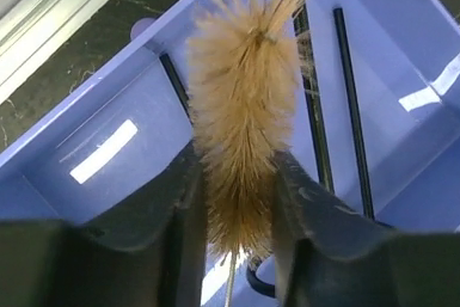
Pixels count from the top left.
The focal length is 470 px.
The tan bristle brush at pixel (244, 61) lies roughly 2.1 inches from the fingertips.
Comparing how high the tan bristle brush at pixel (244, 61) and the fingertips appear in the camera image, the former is higher.
